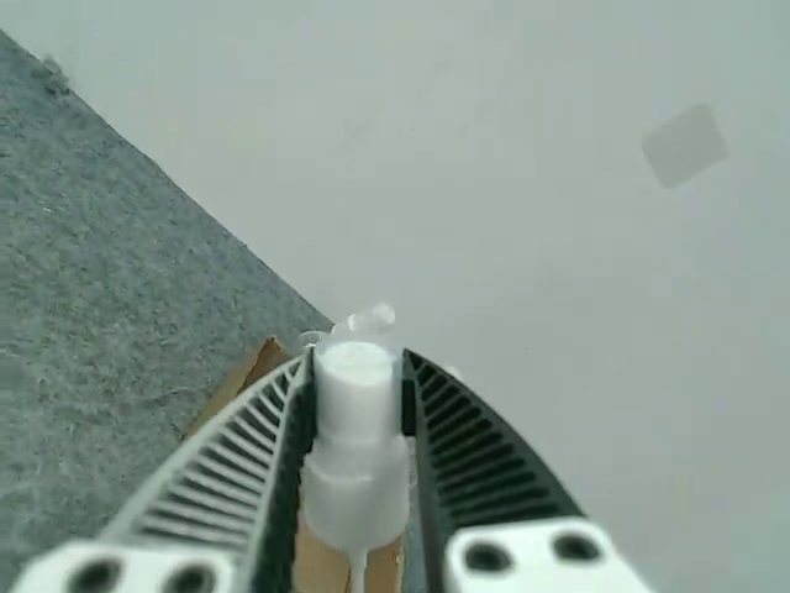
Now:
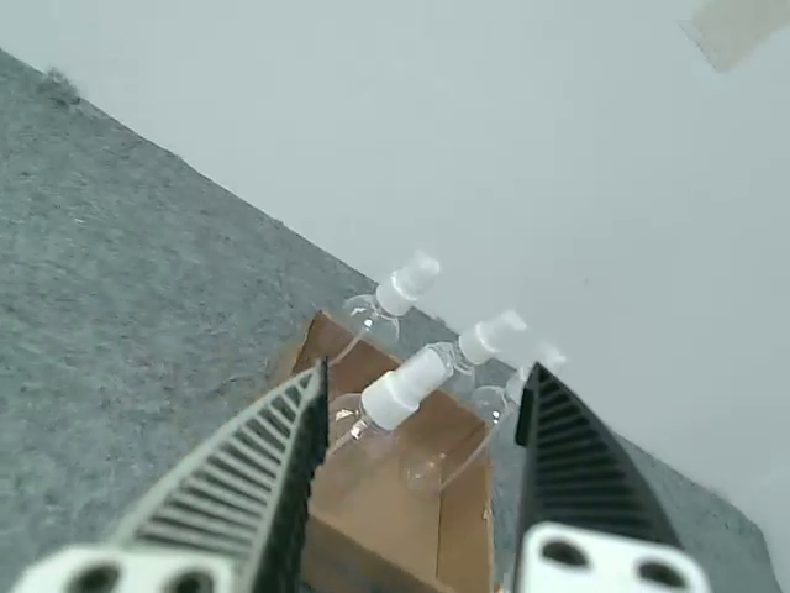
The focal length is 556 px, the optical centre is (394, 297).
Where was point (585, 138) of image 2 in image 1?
[542, 221]
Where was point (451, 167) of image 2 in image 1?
[417, 223]
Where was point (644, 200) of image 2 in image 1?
[586, 286]
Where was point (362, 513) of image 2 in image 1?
hidden
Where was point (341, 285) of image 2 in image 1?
[292, 315]
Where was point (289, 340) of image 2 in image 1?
[236, 361]
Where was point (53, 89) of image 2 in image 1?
[45, 77]
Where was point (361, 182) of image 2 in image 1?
[330, 221]
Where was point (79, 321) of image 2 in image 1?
[31, 310]
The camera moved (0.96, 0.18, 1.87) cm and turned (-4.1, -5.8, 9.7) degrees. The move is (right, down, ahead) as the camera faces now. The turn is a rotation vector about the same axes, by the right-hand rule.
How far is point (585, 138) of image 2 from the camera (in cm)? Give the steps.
Same point in image 1: (542, 221)
Lens distortion: small
Without the rotation = (542, 221) rotated by (4.1, 5.8, -9.7) degrees = (587, 147)
Shift in y = 147 − 138 = 9 px, too small to triangulate
Depth ≈ 50.2 cm
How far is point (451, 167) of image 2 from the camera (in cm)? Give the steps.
Same point in image 1: (417, 223)
Lens distortion: small
Without the rotation = (417, 223) rotated by (4.1, 5.8, -9.7) degrees = (458, 174)
Shift in x = 458 − 451 = 7 px, too small to triangulate
Depth ≈ 51.9 cm
